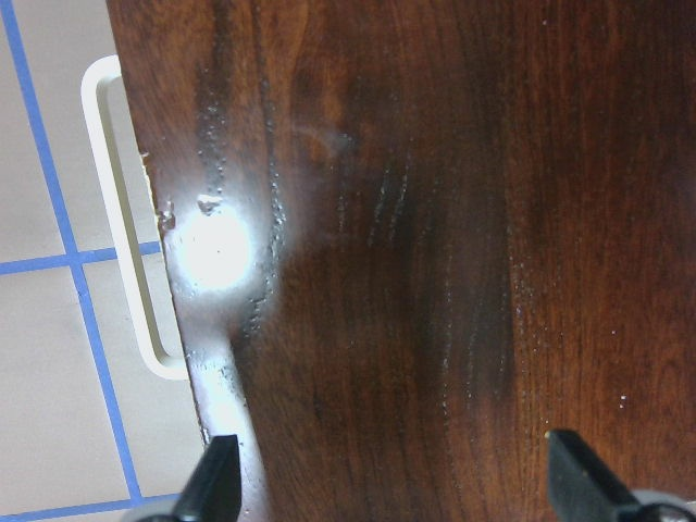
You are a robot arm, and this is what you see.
the handle located at <104, 70> alignment move from the tool axis - 5.1 inches to the left and 5.5 inches up
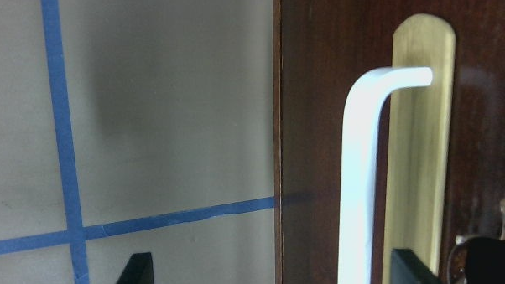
the handle located at <373, 87> alignment move from the tool axis - 1.5 inches to the right and 2.8 inches up
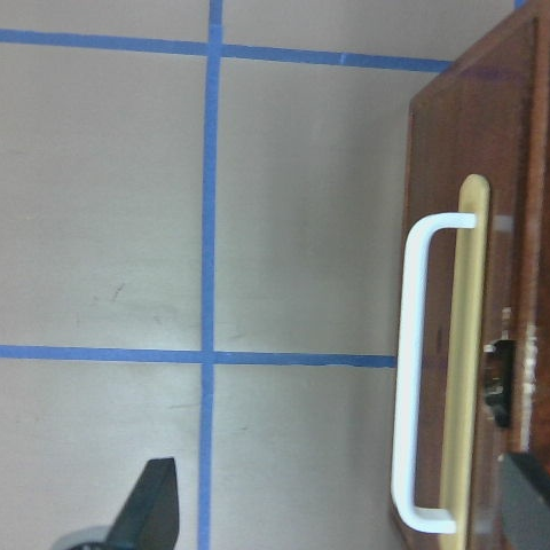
the white loop handle located at <430, 520> alignment move from the tool axis - 2.5 inches to the right and 3.7 inches down
